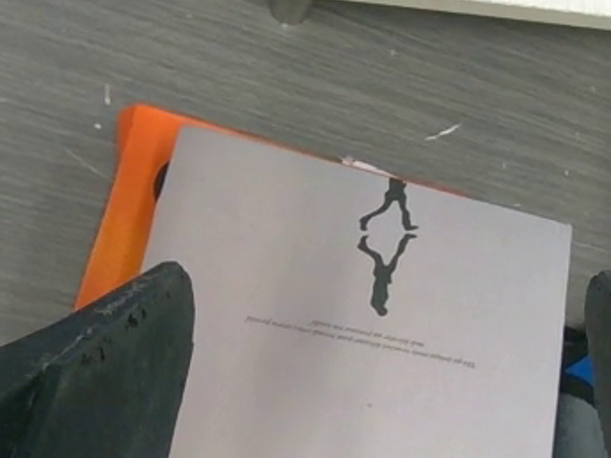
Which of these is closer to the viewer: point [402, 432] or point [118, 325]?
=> Point [118, 325]
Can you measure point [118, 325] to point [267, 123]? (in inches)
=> Roughly 12.3 inches
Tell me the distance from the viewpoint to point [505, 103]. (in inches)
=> Roughly 18.1 inches
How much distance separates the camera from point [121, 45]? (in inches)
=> Roughly 16.3 inches
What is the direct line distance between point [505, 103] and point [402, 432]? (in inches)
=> Roughly 9.5 inches
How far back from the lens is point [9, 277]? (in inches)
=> Roughly 15.0 inches
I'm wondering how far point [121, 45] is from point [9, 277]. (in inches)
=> Roughly 5.2 inches
